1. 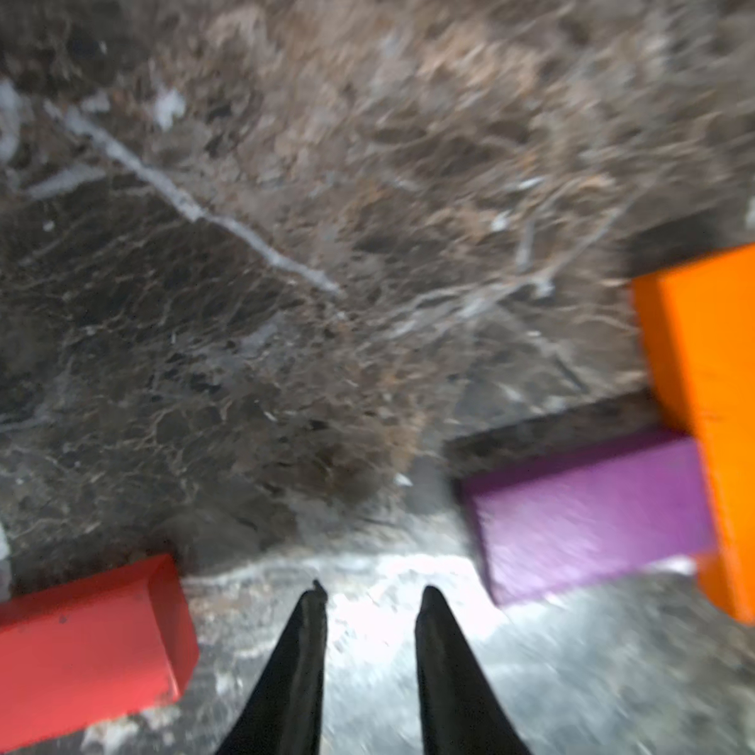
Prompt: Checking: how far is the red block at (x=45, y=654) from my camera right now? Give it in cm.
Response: ~10.2 cm.

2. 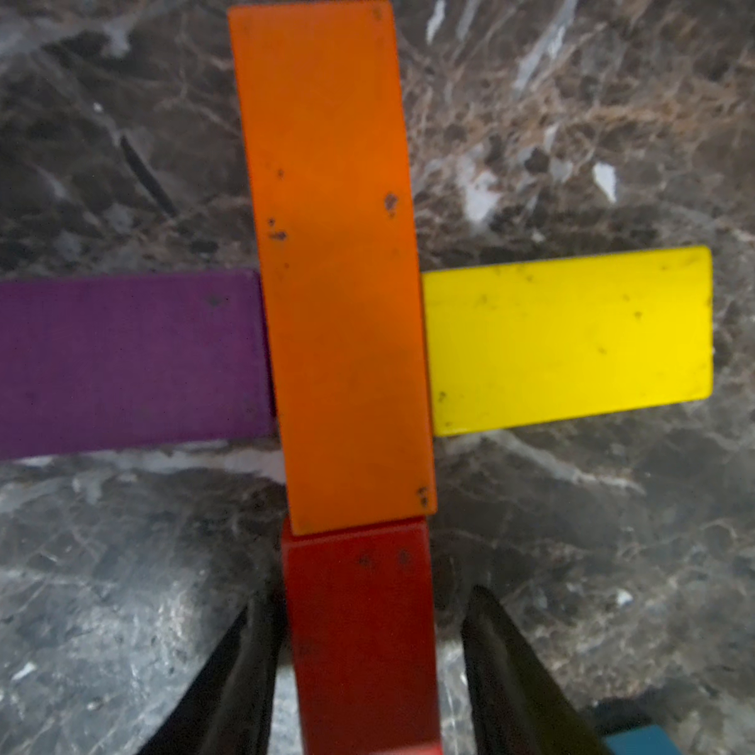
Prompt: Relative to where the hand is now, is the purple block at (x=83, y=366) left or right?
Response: Left.

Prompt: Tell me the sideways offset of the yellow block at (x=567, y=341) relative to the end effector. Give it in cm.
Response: Right by 4.0 cm.

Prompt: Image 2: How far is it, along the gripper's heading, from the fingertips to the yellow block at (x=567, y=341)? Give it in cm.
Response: ~1.4 cm.

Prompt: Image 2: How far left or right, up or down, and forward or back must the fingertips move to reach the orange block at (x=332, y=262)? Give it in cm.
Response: Left by 0.6 cm, up by 6.9 cm, forward by 1.4 cm.

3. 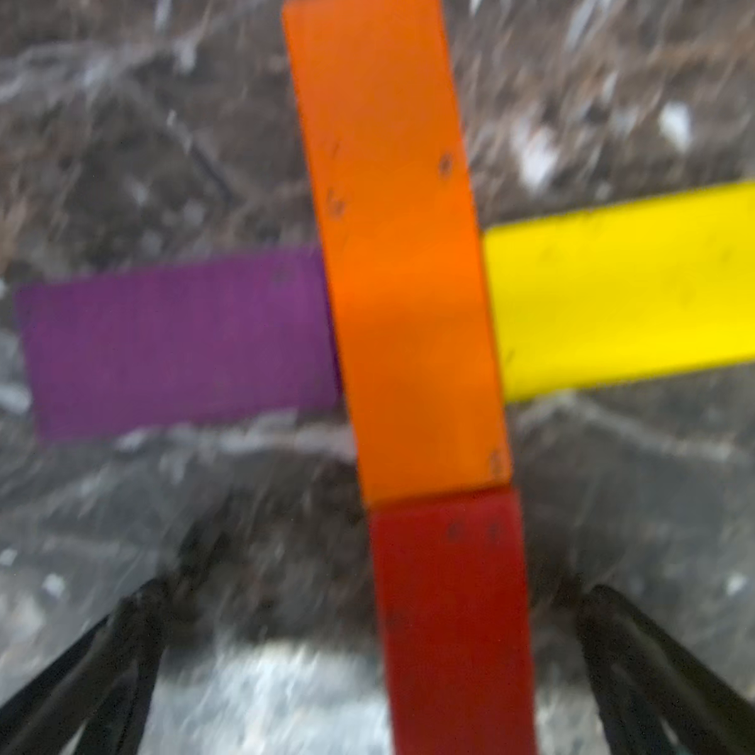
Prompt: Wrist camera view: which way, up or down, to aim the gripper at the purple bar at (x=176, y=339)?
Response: Up.

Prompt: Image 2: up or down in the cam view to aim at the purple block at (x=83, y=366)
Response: Up.

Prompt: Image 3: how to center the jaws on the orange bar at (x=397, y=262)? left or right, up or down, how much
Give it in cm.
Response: Right by 0.6 cm, up by 6.9 cm.

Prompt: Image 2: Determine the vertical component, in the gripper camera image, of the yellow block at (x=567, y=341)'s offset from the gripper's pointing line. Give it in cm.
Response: Up by 5.4 cm.

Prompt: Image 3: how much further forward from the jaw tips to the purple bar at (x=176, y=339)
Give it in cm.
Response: ~1.1 cm.

